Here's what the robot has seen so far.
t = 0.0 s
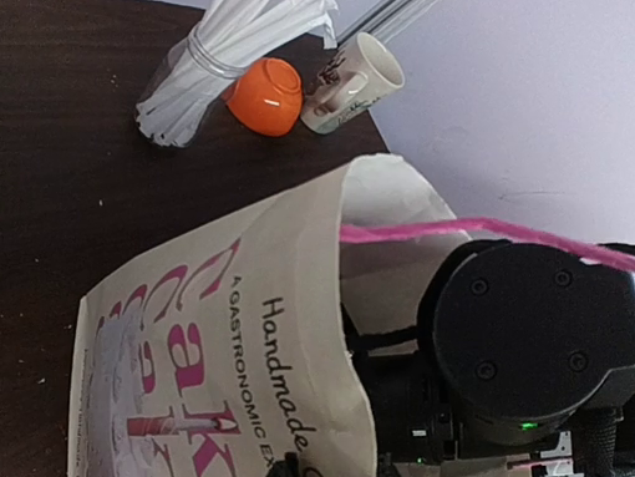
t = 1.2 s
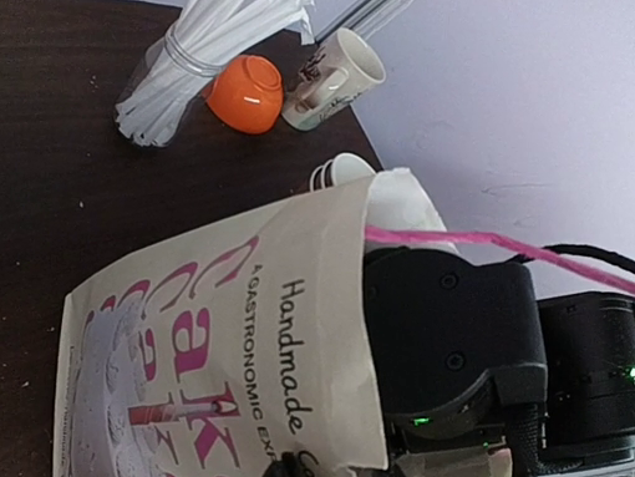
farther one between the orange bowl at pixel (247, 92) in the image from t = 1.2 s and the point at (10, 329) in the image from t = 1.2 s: orange bowl at pixel (247, 92) in the image from t = 1.2 s
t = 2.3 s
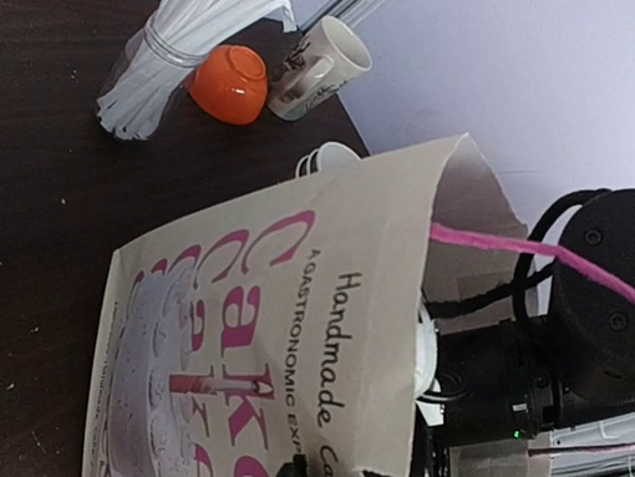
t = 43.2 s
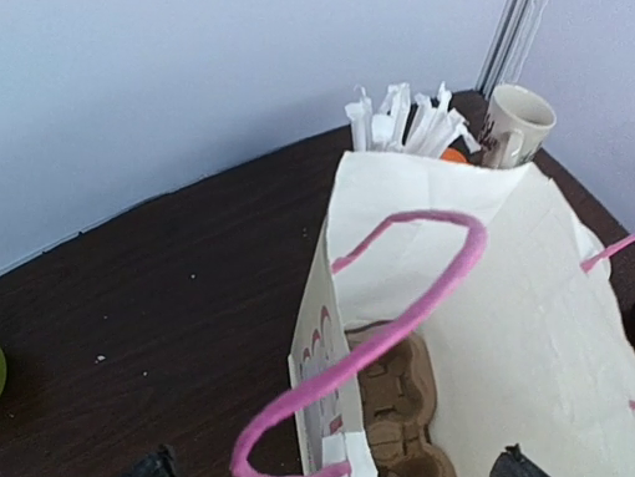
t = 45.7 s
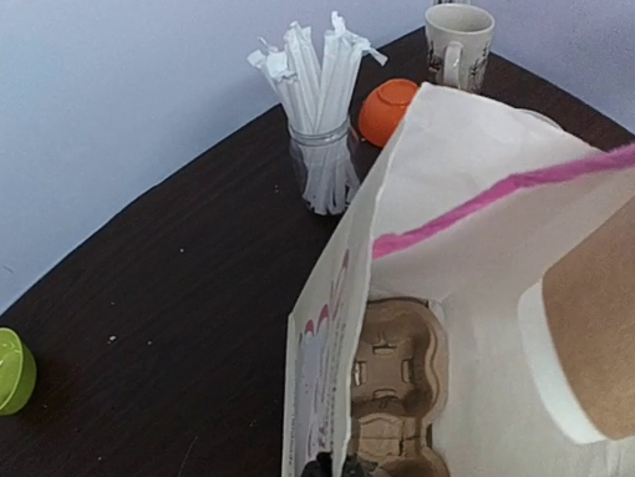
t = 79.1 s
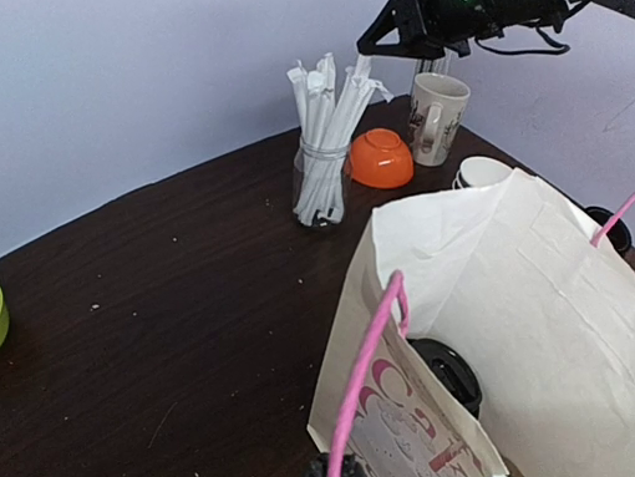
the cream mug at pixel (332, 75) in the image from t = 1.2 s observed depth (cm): 47
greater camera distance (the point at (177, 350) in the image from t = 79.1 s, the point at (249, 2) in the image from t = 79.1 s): point at (249, 2) in the image from t = 79.1 s
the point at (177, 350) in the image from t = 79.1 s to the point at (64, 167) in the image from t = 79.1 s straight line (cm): 32
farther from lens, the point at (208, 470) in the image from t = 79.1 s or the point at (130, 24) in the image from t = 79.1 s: point at (130, 24) in the image from t = 79.1 s
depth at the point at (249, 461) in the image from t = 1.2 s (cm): 10
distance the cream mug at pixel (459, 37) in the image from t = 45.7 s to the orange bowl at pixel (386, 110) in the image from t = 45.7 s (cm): 13
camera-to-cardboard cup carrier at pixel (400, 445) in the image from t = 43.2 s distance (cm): 32
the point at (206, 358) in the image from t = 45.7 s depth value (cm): 42
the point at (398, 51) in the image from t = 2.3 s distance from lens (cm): 70
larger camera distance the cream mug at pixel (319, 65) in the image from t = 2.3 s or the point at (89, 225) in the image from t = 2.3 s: cream mug at pixel (319, 65) in the image from t = 2.3 s
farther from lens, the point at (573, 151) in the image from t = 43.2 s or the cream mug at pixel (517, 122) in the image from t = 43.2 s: point at (573, 151) in the image from t = 43.2 s
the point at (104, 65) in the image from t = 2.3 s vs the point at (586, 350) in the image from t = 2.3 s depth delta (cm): 30
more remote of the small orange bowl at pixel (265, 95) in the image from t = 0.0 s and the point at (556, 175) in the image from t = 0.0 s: point at (556, 175) in the image from t = 0.0 s
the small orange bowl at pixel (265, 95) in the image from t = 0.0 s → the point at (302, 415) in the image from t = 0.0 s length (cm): 45
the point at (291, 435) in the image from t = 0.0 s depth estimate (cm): 9
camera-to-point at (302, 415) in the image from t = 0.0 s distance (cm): 9
